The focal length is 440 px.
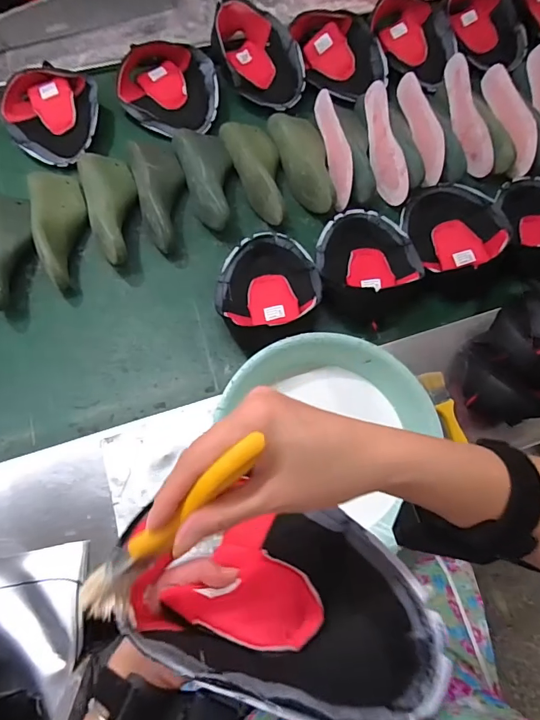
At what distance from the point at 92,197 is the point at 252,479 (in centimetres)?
73.5

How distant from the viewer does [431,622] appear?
272mm

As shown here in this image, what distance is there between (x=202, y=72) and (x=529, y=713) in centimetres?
180.4

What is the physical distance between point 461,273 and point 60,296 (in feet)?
2.402

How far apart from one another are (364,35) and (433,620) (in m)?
1.074

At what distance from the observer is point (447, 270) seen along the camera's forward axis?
80.5cm

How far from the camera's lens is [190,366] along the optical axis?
0.761 metres

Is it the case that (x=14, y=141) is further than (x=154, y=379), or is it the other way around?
(x=14, y=141)

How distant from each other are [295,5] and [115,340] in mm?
870

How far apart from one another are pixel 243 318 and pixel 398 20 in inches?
31.69

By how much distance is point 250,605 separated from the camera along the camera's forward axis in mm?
319

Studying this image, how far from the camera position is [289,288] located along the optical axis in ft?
2.563

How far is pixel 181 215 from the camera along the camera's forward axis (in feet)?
2.836

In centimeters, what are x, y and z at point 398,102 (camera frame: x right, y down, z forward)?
(26.5, -53.2, 90.3)

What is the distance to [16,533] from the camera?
0.650m

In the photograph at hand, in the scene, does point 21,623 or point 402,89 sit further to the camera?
point 402,89

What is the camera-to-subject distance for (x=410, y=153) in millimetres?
833

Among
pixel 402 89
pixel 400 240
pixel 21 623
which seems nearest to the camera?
pixel 21 623

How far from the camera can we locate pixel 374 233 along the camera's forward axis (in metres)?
0.836

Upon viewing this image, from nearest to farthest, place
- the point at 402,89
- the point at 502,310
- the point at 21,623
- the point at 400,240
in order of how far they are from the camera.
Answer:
the point at 21,623, the point at 502,310, the point at 400,240, the point at 402,89

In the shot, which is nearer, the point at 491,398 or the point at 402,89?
the point at 491,398

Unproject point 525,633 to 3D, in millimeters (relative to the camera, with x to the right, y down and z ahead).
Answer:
(746, 800, 1279)

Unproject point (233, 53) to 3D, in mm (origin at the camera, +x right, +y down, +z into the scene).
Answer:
(-80, -662, 946)
